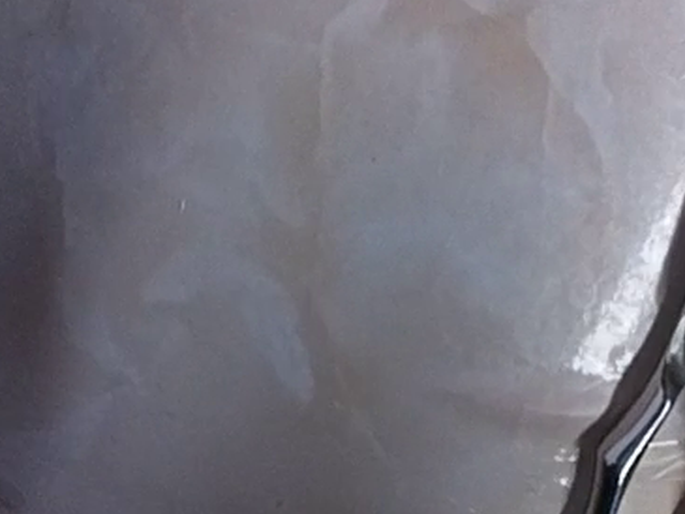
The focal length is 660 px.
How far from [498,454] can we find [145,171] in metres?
0.06

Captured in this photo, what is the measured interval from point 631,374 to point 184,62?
73mm

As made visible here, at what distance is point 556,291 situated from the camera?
0.08 metres

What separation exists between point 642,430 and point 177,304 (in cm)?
6.7

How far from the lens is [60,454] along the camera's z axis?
3.59 inches

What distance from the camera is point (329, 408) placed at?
88 millimetres

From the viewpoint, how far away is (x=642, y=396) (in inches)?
3.37

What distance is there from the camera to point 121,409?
0.09m

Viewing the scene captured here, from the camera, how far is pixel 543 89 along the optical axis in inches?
3.13

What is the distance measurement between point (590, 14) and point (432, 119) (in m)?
0.03

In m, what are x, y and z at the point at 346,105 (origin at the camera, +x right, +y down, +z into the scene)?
(0.000, -0.019, 0.081)

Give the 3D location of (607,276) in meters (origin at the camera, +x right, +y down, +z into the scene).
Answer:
(0.035, 0.002, 0.083)

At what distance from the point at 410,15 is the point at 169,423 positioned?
2.48 inches

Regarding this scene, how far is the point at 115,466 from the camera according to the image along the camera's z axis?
0.298 feet

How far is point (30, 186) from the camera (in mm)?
85

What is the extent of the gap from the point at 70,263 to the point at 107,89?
0.02 meters

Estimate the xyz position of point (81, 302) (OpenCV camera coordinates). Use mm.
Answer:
(-36, 6, 87)

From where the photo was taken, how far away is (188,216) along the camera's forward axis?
0.277 feet
